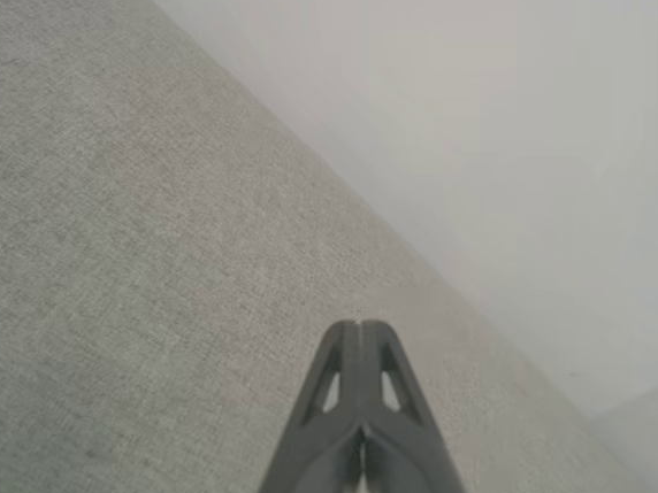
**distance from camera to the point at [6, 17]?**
0.277 m.

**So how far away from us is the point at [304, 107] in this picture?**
0.621 m.

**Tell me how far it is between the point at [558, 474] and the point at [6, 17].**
0.423 m.

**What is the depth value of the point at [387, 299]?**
0.350 m.

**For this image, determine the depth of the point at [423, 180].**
0.655 m.

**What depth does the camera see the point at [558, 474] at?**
0.378 m.

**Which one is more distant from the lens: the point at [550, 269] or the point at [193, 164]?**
The point at [550, 269].

